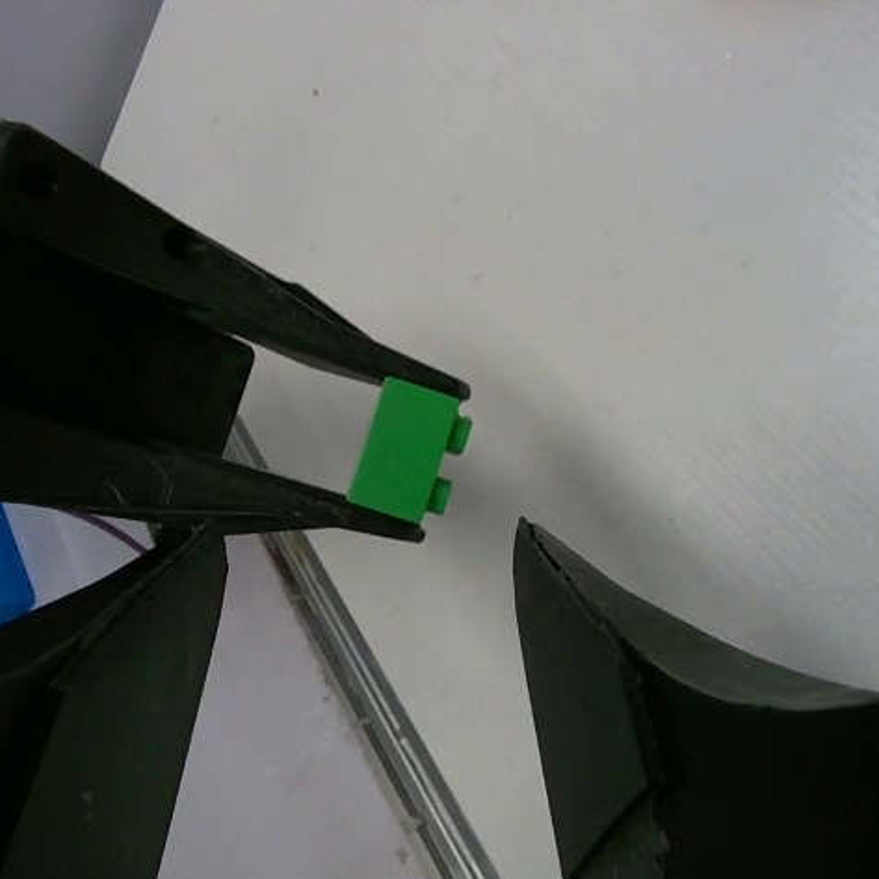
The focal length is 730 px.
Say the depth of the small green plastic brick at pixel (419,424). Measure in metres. 0.178 metres.
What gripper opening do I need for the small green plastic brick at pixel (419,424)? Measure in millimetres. roughly 19 millimetres
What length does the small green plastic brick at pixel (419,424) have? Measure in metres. close to 0.032 metres
